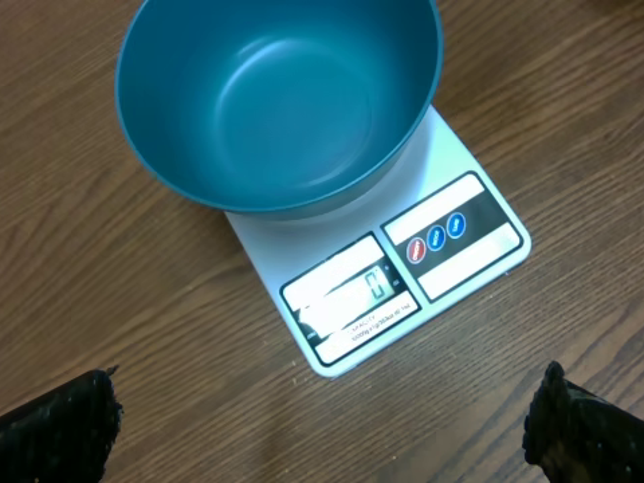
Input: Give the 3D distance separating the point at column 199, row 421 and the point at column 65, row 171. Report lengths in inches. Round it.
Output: 9 inches
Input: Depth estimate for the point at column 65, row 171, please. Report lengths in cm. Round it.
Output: 34 centimetres
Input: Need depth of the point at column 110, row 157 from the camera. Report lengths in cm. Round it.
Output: 34 centimetres
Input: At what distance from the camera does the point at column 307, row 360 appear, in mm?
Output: 258 millimetres
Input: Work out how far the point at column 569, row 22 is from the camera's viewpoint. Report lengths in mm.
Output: 308 millimetres
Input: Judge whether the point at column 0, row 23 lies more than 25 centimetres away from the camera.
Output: Yes
